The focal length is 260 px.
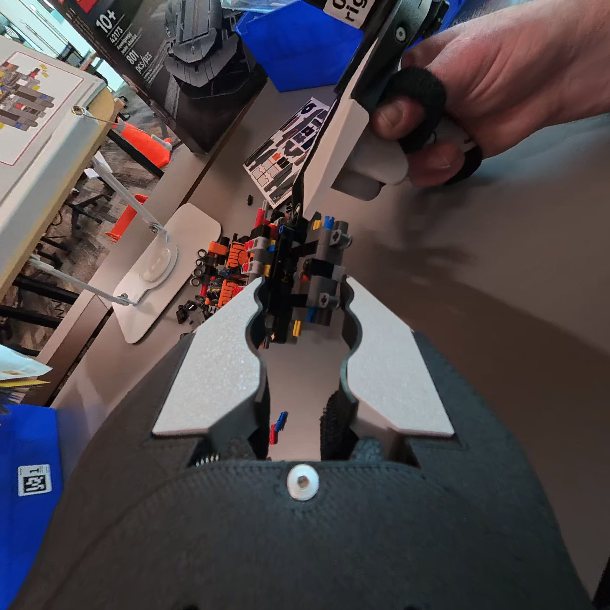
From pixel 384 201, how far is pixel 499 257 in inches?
4.61

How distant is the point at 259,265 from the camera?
0.160 meters

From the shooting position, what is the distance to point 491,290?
0.607 feet

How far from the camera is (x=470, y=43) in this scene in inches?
5.74

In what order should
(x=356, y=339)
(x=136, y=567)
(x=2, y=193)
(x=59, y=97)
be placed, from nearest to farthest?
(x=136, y=567)
(x=356, y=339)
(x=2, y=193)
(x=59, y=97)

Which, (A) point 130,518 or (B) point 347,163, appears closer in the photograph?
(A) point 130,518

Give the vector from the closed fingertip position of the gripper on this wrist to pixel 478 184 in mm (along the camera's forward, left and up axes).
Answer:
(68, -149, 88)

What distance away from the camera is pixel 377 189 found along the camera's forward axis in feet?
0.644

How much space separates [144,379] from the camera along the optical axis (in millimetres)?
75

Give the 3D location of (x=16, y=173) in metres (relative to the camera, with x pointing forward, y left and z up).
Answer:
(0.257, 0.290, 0.132)

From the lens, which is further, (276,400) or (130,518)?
(276,400)

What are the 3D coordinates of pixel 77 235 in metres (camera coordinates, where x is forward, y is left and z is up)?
(3.306, 2.932, 0.897)

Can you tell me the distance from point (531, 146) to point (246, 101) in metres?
0.502

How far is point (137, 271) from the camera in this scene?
45.2 centimetres

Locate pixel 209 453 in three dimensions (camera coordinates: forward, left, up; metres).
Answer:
(0.064, 0.024, -0.038)

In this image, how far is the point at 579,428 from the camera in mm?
140

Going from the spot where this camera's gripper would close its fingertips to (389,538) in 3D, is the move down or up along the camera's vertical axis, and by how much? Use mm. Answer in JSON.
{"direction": "down", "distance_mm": 54}

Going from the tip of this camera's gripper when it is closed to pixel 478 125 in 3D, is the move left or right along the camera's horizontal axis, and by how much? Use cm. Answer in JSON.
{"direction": "right", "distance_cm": 12.3}

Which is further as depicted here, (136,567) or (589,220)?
(589,220)

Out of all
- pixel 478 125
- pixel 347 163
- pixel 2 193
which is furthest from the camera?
pixel 2 193

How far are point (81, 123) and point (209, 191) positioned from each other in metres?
0.183

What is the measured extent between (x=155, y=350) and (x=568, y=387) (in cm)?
40.8

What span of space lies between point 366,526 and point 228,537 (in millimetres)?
23

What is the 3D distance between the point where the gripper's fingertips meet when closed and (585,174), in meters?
0.219

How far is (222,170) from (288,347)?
14.49 inches

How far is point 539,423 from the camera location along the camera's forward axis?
148 mm

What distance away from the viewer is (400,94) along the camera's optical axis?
142mm
